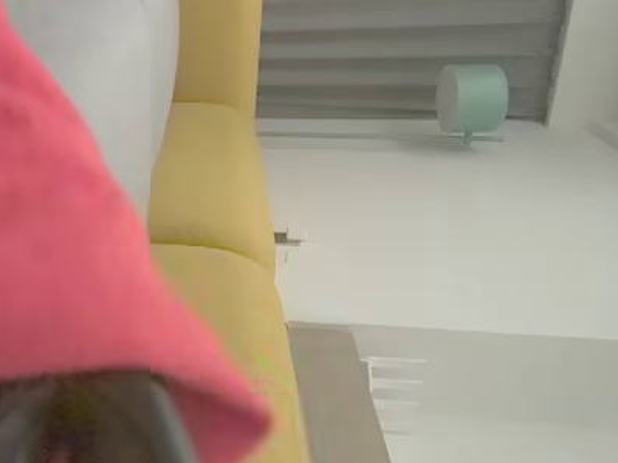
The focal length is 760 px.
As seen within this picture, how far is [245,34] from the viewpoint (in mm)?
2868

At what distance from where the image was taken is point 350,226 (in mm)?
2772

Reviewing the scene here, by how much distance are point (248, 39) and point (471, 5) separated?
133.8 centimetres

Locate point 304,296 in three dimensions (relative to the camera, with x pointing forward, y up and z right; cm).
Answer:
(227.2, -18.4, -2.0)

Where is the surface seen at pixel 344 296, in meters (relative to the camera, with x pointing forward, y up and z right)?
(2.306, -0.183, 0.089)

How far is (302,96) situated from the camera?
392.7 centimetres

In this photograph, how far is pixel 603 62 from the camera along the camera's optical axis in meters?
3.841

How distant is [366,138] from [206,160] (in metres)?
1.558

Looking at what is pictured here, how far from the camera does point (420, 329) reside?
2.207 meters

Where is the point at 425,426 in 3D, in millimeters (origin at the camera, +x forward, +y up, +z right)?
(2236, -517, 287)

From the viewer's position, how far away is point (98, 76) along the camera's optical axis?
943 mm

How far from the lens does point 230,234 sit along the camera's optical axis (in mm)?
1880

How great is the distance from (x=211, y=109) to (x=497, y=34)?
164.6 cm

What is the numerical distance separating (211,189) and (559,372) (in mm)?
1021

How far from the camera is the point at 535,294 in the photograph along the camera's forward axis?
8.073 feet

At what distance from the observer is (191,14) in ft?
9.199
